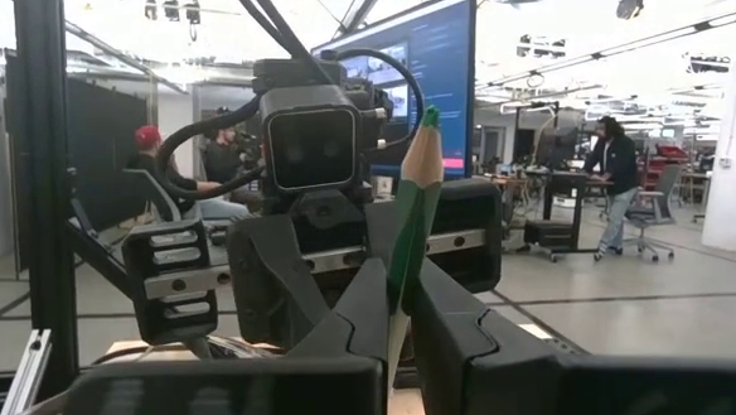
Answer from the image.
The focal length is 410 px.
Please report the distance between the lens and the spot at (x=281, y=343).
roughly 18.4 centimetres
Please report the distance between the lens and the spot at (x=558, y=206).
roughly 508.1 centimetres
Please report the distance between the lens and the spot at (x=340, y=144).
roughly 21.0 centimetres
